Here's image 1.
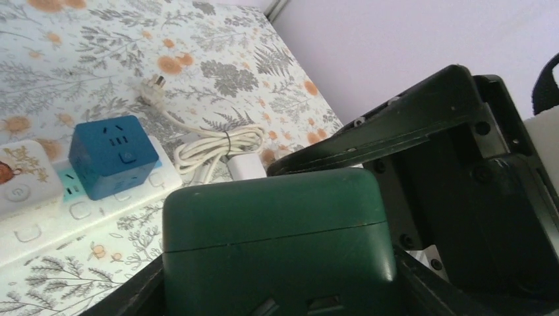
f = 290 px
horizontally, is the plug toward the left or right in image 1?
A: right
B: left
B
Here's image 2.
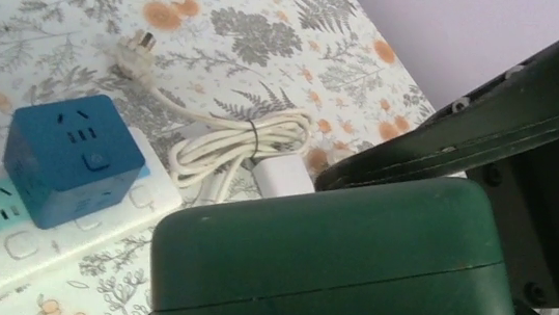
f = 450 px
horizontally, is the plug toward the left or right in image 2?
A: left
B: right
A
